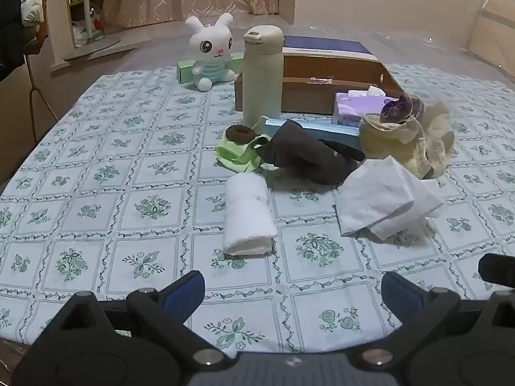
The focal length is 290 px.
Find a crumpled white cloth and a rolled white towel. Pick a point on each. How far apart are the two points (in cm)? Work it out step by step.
Crumpled white cloth: pixel (386, 199), depth ≈ 31.8 cm
Rolled white towel: pixel (249, 216), depth ≈ 31.1 cm
Difference in the image plane ≈ 15.5 cm
Depth difference = 31.8 − 31.1 = 0.7 cm
Distance = √(difference in the image plane² + depth difference²) = √(15.5² + 0.7²) = 15.5 cm
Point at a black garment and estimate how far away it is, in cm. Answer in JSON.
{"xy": [309, 152], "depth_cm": 35.3}
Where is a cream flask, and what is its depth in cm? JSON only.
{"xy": [262, 75], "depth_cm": 42.3}
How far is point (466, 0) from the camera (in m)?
1.276
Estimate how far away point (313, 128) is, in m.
0.440
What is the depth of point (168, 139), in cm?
46.7
